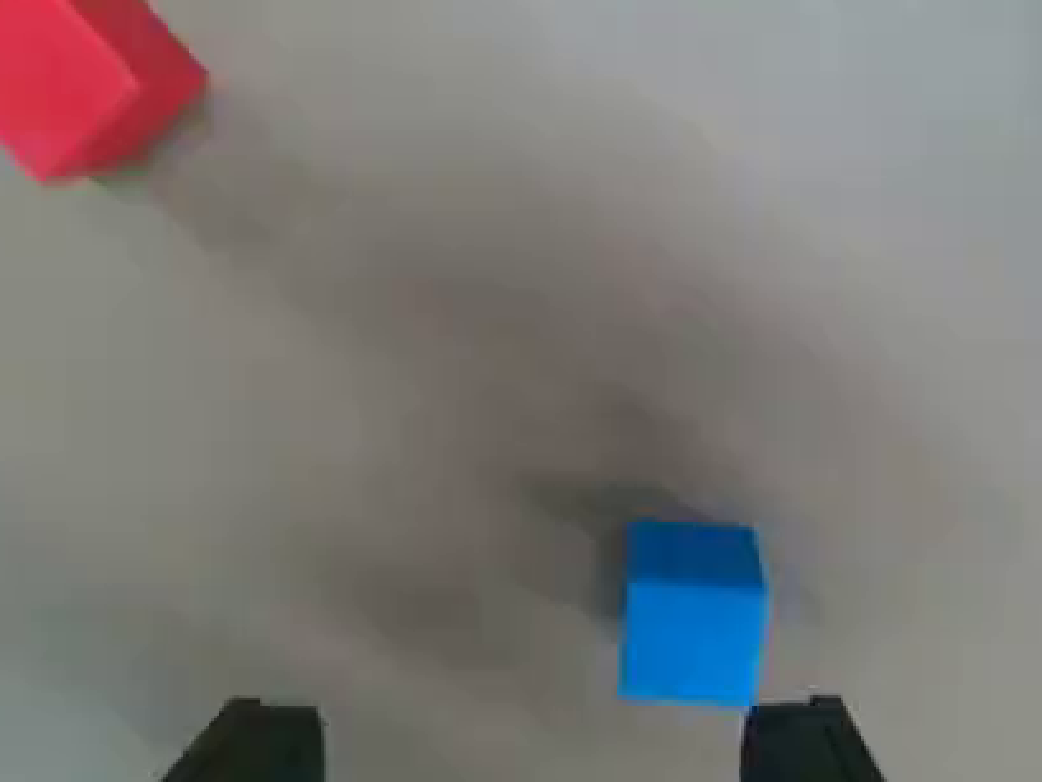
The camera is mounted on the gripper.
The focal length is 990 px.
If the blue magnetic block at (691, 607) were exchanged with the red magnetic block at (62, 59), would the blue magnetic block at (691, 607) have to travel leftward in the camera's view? Yes.
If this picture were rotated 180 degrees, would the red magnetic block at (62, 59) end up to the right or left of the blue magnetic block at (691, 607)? Right.
